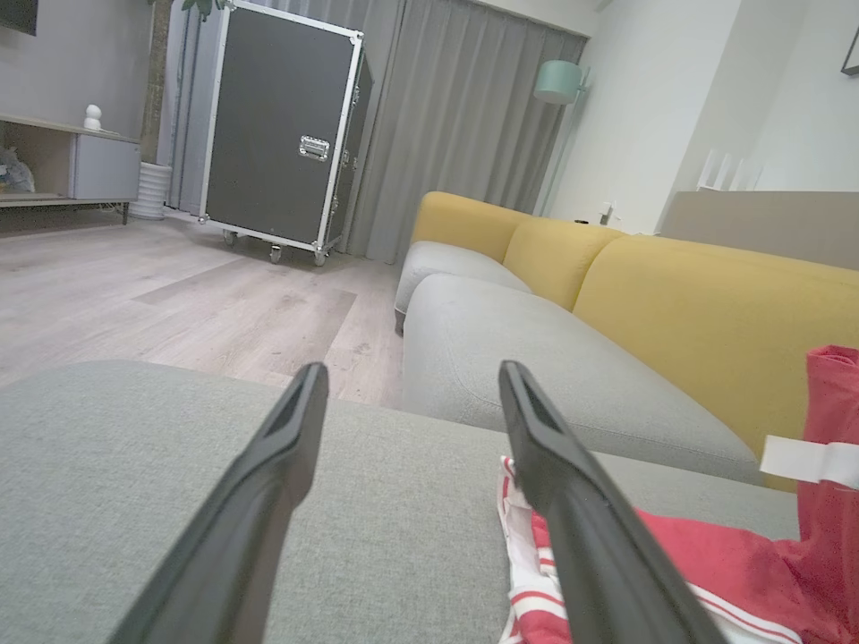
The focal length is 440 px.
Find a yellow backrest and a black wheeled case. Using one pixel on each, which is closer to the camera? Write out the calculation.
Yellow backrest: pixel (732, 294), depth ≈ 93.1 cm
Black wheeled case: pixel (279, 125), depth ≈ 235.5 cm
Compare the depths: 93.1 < 235.5
Closer: yellow backrest
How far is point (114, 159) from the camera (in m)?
2.258
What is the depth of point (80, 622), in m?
0.184
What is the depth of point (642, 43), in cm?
232.3
